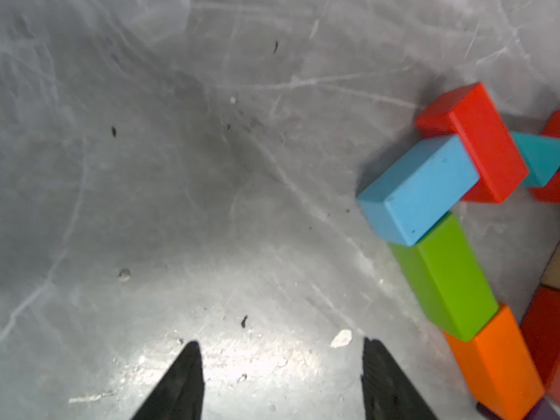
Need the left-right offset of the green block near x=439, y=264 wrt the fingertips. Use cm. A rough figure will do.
Right 8 centimetres
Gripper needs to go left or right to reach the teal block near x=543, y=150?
Right
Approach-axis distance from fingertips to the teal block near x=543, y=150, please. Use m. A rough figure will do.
0.12 metres
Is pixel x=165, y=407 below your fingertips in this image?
Yes
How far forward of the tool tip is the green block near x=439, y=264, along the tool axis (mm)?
70 millimetres
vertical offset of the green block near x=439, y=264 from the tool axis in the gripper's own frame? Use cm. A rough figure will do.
Down 3 centimetres
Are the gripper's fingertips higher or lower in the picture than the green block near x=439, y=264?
Lower
